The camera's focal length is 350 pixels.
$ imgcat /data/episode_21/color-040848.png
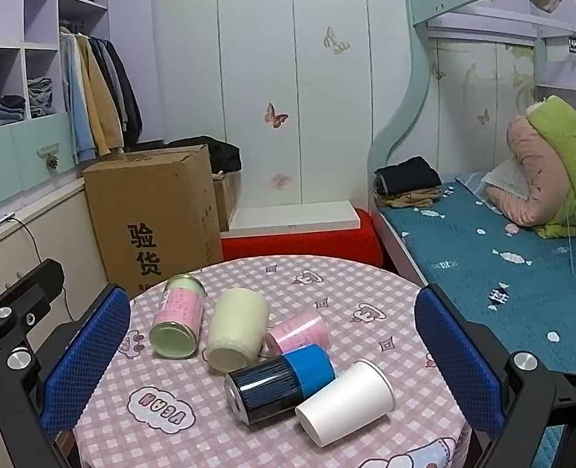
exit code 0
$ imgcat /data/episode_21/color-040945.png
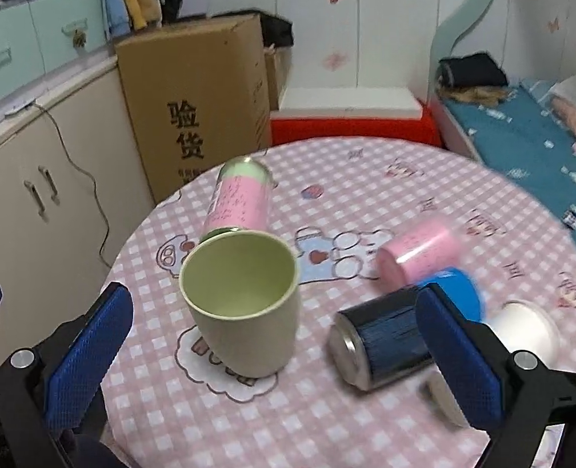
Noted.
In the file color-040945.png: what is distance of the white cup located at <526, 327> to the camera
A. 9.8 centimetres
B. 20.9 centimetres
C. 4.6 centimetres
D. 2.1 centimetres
B
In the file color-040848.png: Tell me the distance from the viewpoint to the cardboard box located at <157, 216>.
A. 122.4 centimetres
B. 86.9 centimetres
A
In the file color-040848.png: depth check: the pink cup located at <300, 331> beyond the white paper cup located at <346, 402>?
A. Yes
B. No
A
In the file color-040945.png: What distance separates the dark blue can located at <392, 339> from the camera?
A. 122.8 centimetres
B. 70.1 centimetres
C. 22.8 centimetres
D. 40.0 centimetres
C
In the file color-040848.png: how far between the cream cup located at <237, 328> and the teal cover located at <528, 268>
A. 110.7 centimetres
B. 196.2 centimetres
A
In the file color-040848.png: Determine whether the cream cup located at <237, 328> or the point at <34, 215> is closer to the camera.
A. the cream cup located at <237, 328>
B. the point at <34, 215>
A
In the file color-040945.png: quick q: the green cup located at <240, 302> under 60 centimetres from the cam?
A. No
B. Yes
B
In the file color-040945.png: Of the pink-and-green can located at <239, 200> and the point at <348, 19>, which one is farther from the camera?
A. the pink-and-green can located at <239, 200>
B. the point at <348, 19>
B
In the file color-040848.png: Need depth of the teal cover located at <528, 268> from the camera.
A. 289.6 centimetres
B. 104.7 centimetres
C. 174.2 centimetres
B
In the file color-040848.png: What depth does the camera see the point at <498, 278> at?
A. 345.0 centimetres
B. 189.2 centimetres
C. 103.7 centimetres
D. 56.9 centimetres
C
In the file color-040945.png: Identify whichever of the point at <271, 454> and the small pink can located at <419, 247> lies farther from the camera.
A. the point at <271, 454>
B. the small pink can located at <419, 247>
B
